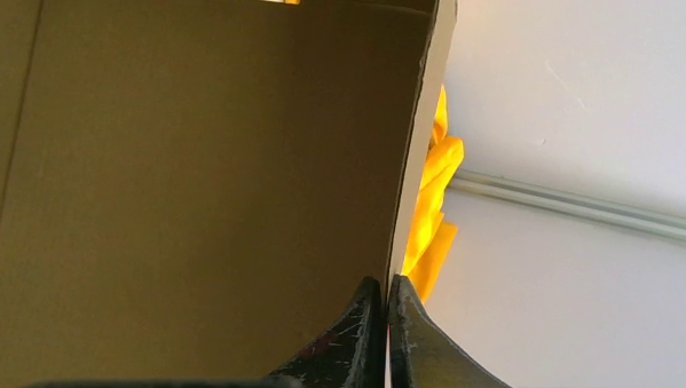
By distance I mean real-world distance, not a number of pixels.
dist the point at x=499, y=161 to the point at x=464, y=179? 2.8 inches
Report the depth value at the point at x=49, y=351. 8.3 inches
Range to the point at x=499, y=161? 29.5 inches
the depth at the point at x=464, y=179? 31.5 inches
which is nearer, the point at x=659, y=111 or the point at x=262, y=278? the point at x=262, y=278
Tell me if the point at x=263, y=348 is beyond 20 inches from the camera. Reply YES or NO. NO
